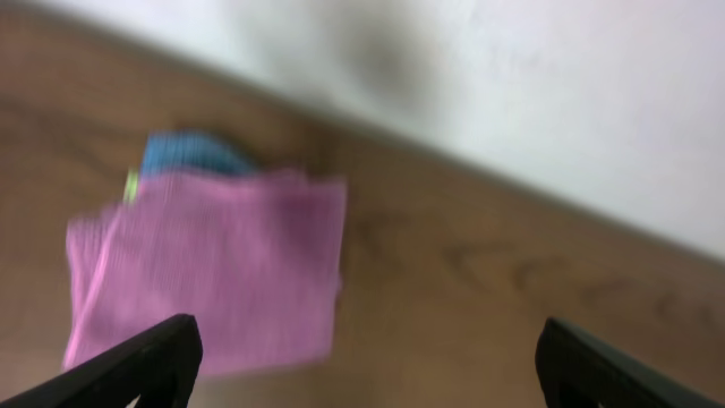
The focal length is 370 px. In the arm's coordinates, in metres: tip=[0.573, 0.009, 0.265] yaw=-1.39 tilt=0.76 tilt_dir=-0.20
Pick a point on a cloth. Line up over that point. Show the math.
Cloth: at (218, 251)
Spot straight below the gripper: (277, 309)
Error right in the image: about -0.043 m
Error up in the image: about 0.039 m
Image right, in the arm's axes = (cos(yaw), sin(yaw)) = (cos(-1.39), sin(-1.39)) = (0.180, -0.984)
Image up, in the arm's axes = (-sin(yaw), cos(yaw)) = (0.984, 0.180)
Move = error right * image right + error up * image up = -0.043 * (0.180, -0.984) + 0.039 * (0.984, 0.180) = (0.031, 0.049) m
Goal = tip + move = (0.573, 0.009) + (0.031, 0.049) = (0.604, 0.058) m
Length of the move = sqrt(0.031^2 + 0.049^2) = 0.058 m
Already lined up (within 0.02 m)? 0.058 >= 0.02, so no
